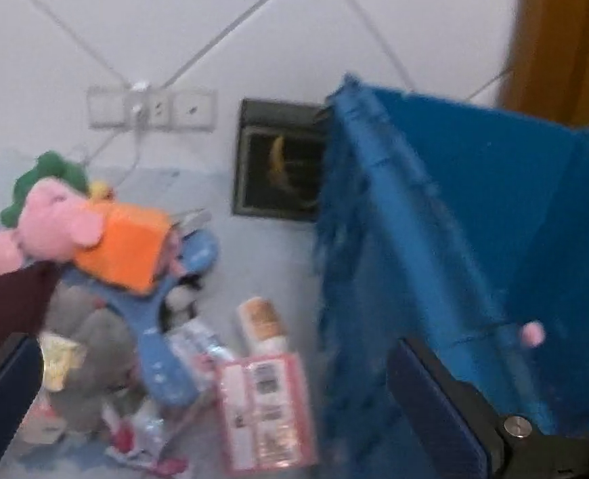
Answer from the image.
Prompt: What is the distance between point (325, 22) and point (167, 386), measured point to point in inches? Leave out the unit.
Response: 25.4

Prompt: Guess how far point (167, 386) is from the lens. (Unit: inches) Leave out the unit.
Response: 15.3

Prompt: I need the actual distance from point (500, 159) to point (290, 425), not the on-screen one. (Unit: inches) Leave out the unit.
Response: 17.2

Prompt: Could you estimate how far point (325, 22) is from the camera in inches? Leave out the unit.
Response: 27.0

Prompt: Depth estimate for point (500, 159), please. (Unit: inches) Leave out the unit.
Response: 20.9

Prompt: closer to camera: point (354, 211) or point (258, 187)?
Response: point (354, 211)

